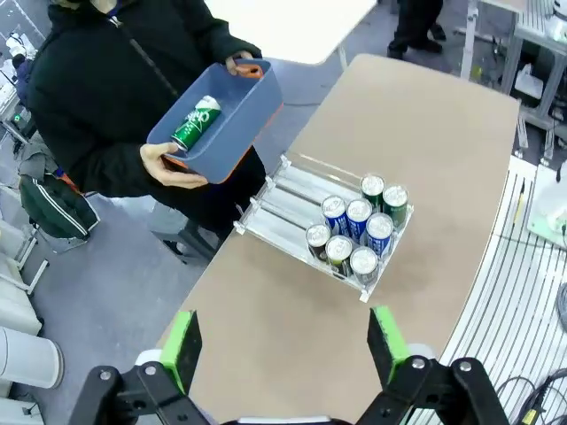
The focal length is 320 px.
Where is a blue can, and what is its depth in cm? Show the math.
Location: (381, 225)
Endpoints: (367, 235), (392, 235)
Size in pixels = 392 - 367 = 25 px
Physical size: about 4.8 cm
Distance = focal length * physical size / size in pixels = 320 * 4.8 / 25 = 61.4 cm
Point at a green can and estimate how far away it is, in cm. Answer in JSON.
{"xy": [205, 112], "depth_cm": 67.2}
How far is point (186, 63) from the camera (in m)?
0.68
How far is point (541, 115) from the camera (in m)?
1.49
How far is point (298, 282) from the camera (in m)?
0.73
